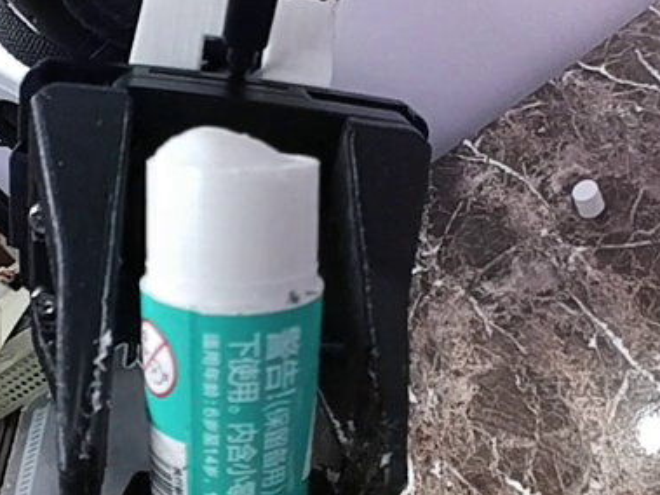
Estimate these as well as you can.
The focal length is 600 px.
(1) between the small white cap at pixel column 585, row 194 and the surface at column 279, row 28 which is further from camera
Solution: The small white cap at pixel column 585, row 194
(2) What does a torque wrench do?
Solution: It tightens a bolt or nut to a set torque.
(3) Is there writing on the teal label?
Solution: Yes, the teal label has white writing on it.
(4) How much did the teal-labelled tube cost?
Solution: I can't tell its price from the photo.
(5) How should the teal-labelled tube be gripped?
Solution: Gently, around its labelled body.
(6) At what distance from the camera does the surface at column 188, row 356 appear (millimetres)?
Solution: 72 millimeters
